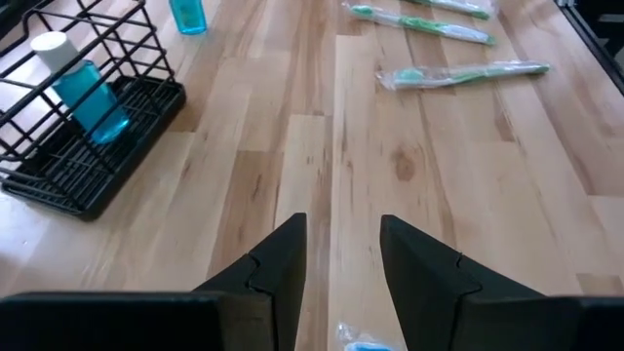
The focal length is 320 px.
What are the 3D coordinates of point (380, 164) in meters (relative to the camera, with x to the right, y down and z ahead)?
(0.060, -0.013, 0.285)

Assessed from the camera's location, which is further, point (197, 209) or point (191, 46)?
point (191, 46)

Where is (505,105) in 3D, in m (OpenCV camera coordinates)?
(0.202, -0.077, 0.331)

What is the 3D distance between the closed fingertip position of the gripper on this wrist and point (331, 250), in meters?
0.133

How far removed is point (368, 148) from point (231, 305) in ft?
0.872

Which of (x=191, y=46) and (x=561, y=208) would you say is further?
(x=191, y=46)

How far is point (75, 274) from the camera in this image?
0.223 metres

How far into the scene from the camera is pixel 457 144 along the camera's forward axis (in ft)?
0.982

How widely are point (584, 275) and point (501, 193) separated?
8.0cm

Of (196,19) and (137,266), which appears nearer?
(137,266)

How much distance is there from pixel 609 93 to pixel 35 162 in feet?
1.879

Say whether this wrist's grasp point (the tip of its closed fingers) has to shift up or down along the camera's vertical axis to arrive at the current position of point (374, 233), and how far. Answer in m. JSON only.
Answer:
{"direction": "down", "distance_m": 0.024}

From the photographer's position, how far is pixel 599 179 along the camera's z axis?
0.914 ft

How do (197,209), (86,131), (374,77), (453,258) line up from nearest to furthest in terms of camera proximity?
(453,258) → (197,209) → (86,131) → (374,77)

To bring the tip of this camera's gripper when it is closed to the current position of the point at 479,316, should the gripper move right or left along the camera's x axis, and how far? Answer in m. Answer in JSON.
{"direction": "right", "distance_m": 0.017}

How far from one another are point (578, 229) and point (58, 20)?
0.615m

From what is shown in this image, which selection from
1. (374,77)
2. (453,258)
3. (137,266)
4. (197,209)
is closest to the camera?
(453,258)

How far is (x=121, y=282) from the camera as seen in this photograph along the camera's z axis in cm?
22.1

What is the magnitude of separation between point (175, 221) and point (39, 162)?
0.133 metres

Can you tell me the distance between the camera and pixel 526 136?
0.307 m

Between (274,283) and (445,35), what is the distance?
1.407 ft

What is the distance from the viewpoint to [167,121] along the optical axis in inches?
11.97

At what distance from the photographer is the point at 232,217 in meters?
0.252

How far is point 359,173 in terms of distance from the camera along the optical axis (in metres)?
0.279

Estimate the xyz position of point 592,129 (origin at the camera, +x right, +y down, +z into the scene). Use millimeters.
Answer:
(280, -50, 314)

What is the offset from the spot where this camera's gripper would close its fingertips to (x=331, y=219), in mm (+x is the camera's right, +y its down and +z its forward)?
(4, 14, 143)

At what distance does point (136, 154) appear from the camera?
0.905ft
